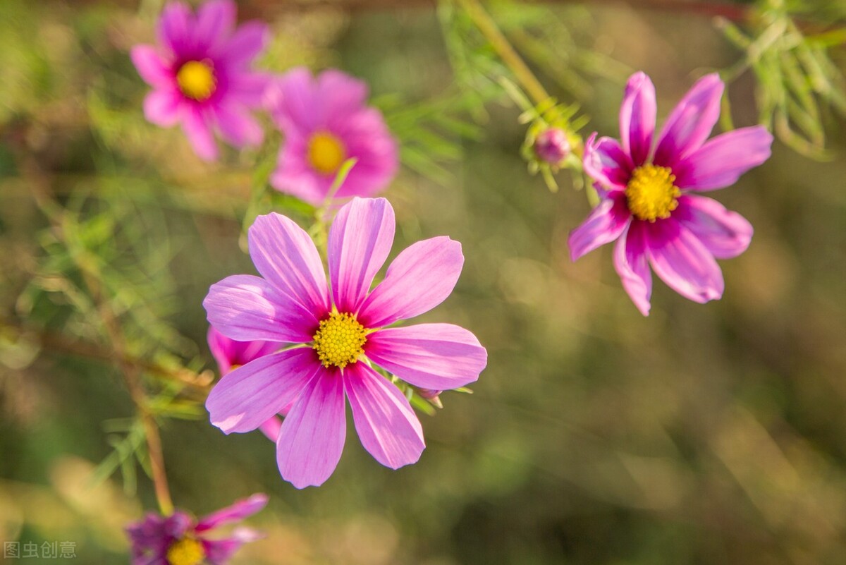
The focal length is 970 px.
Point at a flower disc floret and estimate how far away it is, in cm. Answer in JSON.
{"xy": [339, 340], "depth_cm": 23.7}
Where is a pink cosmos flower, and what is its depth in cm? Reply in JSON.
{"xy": [338, 340], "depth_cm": 23.7}
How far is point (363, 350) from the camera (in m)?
0.242
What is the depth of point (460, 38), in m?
0.319
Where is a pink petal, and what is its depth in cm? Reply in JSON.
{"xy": [428, 355], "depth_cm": 23.1}
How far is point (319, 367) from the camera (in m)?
0.241
